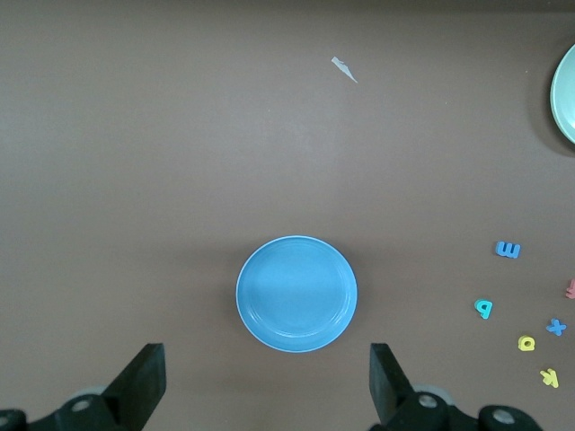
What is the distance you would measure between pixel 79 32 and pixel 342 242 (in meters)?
0.537

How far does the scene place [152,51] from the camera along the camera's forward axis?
1.793ft

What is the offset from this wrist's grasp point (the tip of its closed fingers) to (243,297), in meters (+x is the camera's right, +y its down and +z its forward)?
(-0.066, 0.067, 0.412)

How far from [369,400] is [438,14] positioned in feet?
2.154

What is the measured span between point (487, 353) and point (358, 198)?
358 millimetres

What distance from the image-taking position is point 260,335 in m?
0.579

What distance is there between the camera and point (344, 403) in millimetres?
614

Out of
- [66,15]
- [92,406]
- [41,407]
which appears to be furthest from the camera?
[41,407]

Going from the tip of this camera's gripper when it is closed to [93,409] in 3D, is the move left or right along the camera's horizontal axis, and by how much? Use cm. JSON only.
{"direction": "left", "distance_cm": 4.7}

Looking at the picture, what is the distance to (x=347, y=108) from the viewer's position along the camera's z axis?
560 mm

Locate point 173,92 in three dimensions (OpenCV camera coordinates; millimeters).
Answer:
(-186, -204, 554)

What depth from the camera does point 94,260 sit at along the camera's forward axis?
58.3 cm

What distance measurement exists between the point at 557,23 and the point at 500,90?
0.129 metres

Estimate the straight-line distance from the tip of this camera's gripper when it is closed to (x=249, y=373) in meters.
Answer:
0.493

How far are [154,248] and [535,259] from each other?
0.647 meters

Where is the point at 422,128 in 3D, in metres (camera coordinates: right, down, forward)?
(0.215, -0.148, 0.564)

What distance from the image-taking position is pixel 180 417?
0.615 m

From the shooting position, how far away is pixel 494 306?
0.598 meters

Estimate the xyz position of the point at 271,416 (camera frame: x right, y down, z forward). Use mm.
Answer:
(-33, 351, 616)

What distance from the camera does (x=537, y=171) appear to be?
1.882 ft

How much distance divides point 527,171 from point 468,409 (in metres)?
0.431

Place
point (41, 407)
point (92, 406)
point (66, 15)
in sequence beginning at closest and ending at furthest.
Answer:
point (92, 406), point (66, 15), point (41, 407)

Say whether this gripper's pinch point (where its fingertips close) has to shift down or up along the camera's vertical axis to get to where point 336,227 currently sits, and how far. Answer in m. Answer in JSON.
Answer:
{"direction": "up", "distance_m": 0.049}

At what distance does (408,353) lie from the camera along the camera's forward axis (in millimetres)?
606

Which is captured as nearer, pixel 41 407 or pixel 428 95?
pixel 428 95

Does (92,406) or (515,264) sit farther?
(515,264)
